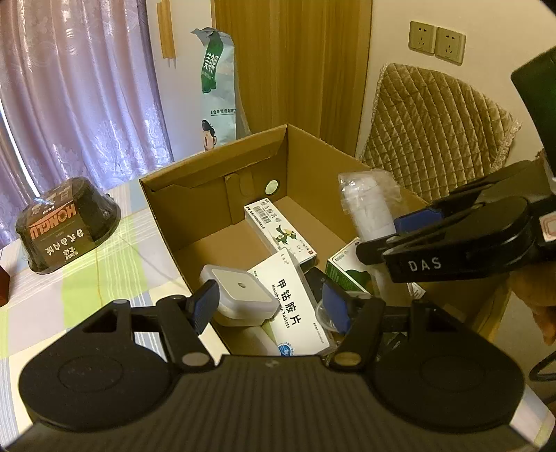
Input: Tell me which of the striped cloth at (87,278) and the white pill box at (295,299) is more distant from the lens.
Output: The striped cloth
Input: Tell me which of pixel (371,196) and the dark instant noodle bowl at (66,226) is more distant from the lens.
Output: The dark instant noodle bowl at (66,226)
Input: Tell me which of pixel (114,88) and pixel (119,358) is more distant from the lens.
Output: Pixel (114,88)
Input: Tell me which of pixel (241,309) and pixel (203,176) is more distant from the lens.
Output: Pixel (203,176)
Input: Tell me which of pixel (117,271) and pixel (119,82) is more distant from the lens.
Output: Pixel (119,82)
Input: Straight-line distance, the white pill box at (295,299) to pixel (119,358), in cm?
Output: 20 centimeters
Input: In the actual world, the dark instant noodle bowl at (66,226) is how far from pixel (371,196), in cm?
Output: 41 centimeters
